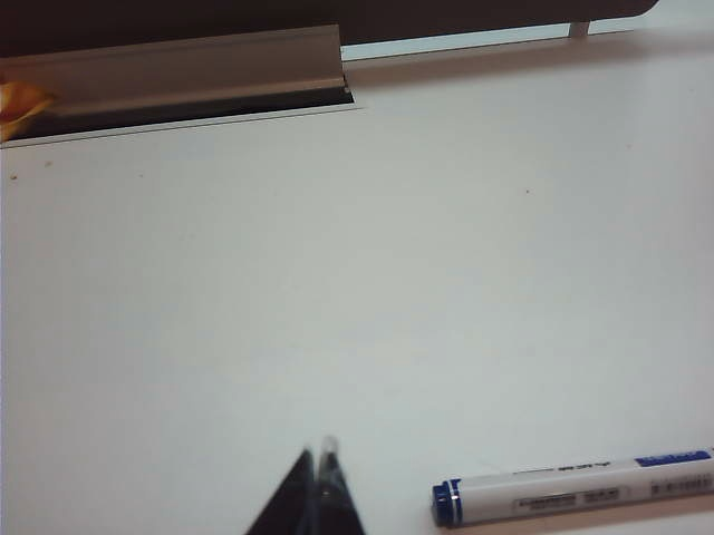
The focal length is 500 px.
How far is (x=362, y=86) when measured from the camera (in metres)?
0.582

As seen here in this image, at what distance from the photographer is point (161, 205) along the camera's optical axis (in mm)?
400

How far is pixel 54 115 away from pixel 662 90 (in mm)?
650

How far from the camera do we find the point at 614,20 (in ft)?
2.345

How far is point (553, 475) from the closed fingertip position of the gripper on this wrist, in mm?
137

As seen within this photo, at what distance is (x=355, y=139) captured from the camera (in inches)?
18.62

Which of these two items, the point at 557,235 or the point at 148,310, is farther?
the point at 557,235

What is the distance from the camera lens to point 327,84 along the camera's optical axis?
590mm

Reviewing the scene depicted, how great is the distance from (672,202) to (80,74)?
593 mm

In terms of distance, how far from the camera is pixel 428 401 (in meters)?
0.241

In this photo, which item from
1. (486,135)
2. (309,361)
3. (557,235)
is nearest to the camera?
(309,361)

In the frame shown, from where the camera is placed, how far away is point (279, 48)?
57.6 centimetres

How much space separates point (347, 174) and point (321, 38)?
9.54 inches

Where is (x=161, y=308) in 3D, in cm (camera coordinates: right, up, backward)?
(-12.3, -2.4, -30.5)

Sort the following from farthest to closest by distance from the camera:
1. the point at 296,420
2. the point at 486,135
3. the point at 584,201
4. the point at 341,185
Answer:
the point at 486,135, the point at 341,185, the point at 584,201, the point at 296,420

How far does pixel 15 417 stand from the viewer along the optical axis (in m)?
0.249

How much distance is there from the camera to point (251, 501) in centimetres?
20.9

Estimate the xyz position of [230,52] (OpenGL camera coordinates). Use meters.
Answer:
(-0.153, 0.243, -0.571)

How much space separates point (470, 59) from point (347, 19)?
0.158 m

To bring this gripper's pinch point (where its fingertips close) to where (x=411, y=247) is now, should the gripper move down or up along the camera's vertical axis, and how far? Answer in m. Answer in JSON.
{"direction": "up", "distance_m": 0.052}

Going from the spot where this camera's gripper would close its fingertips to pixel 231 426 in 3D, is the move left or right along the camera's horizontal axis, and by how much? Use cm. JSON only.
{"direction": "left", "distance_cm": 5.4}

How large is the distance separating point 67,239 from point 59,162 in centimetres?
14.5

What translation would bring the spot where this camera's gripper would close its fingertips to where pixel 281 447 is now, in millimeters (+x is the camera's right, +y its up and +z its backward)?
(-29, -42, -133)

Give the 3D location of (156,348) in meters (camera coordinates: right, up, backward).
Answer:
(-0.116, -0.044, -0.280)

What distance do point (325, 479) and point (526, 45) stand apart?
62.8cm

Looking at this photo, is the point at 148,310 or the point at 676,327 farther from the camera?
the point at 148,310

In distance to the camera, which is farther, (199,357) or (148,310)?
(148,310)
